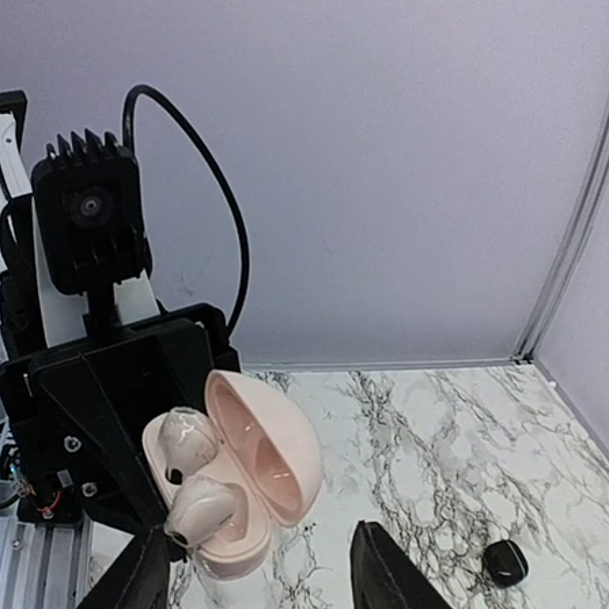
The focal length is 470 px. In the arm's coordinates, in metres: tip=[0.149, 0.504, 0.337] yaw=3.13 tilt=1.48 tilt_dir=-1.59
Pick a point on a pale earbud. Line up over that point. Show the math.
Pale earbud: pixel (189, 442)
Where the gripper would land: (258, 565)
Offset right in the image ≈ -0.018 m
Offset up in the image ≈ 0.027 m
Image right, in the arm's axes = (cos(yaw), sin(yaw)) = (cos(3.13), sin(3.13)) = (-1.000, 0.012)
Image up, in the arm's axes = (-sin(yaw), cos(yaw)) = (-0.012, -1.000)
Move = offset right · image right + offset up · image up = -0.018 · (-1.000, 0.012) + 0.027 · (-0.012, -1.000) = (0.018, -0.027) m
New position = tip + move = (0.149, 0.504) + (0.018, -0.027) = (0.167, 0.477) m
Length of the move = √(0.018² + (-0.027)²) = 0.032 m
Lined up to begin with (within 0.02 m)? 0.032 ≥ 0.02, so no
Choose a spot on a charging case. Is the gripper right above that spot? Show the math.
Charging case: pixel (267, 439)
Where the gripper would land: (258, 565)
Offset right in the image ≈ 0.001 m
Offset up in the image ≈ 0.026 m
Image right, in the arm's axes = (cos(yaw), sin(yaw)) = (cos(3.13), sin(3.13)) = (-1.000, 0.012)
Image up, in the arm's axes = (-sin(yaw), cos(yaw)) = (-0.012, -1.000)
Move = offset right · image right + offset up · image up = 0.001 · (-1.000, 0.012) + 0.026 · (-0.012, -1.000) = (-0.001, -0.026) m
New position = tip + move = (0.149, 0.504) + (-0.001, -0.026) = (0.148, 0.478) m
Length of the move = √((-0.001)² + (-0.026)²) = 0.026 m
Lined up (within 0.02 m)? 0.026 ≥ 0.02, so no
